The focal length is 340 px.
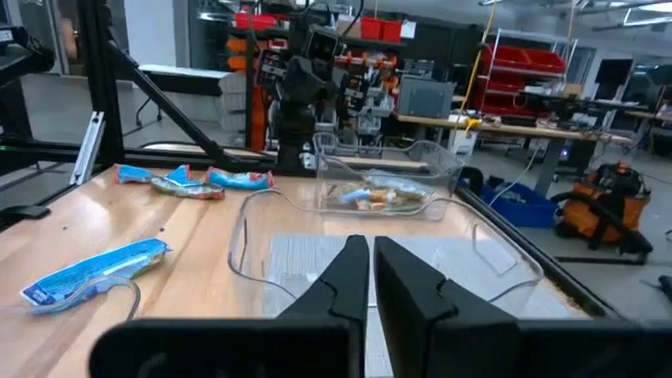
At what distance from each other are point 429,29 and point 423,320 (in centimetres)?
397.3

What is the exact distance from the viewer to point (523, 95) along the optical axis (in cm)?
333.2

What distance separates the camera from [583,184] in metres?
2.483

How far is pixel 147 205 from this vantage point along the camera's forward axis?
1.744ft

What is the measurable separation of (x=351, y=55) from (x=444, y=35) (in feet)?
6.339

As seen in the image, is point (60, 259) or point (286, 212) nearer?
point (60, 259)

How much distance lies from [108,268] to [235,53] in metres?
2.348

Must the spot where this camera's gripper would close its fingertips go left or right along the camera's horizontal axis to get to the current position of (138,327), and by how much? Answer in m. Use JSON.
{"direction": "left", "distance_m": 0.031}

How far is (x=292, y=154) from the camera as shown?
2.388 feet

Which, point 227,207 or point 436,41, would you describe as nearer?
point 227,207

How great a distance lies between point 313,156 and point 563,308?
511mm

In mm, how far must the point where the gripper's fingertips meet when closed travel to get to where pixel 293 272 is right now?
323

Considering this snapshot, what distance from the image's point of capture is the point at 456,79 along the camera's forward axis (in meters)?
3.468

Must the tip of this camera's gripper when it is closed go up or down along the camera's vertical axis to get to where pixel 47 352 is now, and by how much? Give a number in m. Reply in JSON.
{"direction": "down", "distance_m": 0.115}

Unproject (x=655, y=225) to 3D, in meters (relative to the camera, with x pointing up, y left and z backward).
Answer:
(-0.295, -2.693, -2.856)

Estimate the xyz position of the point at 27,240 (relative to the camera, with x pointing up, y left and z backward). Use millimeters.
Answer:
(-62, 380, -412)

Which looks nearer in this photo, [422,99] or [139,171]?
[139,171]

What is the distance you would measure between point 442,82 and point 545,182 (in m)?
1.557

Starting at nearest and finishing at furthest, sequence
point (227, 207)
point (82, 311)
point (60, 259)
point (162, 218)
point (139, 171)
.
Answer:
point (82, 311) → point (60, 259) → point (162, 218) → point (227, 207) → point (139, 171)

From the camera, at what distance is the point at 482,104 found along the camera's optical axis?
3.379 meters

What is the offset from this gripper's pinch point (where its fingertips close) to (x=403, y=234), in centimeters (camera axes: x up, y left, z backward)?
(-5.0, -9.2, -42.1)

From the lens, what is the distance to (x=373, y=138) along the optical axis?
2.290 metres

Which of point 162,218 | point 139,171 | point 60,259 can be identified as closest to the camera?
point 60,259

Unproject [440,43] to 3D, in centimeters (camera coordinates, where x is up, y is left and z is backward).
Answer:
(154.6, -107.8, -356.2)

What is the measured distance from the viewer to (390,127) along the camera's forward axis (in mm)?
2409

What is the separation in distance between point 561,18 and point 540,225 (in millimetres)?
3519

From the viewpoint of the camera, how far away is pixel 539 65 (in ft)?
10.958
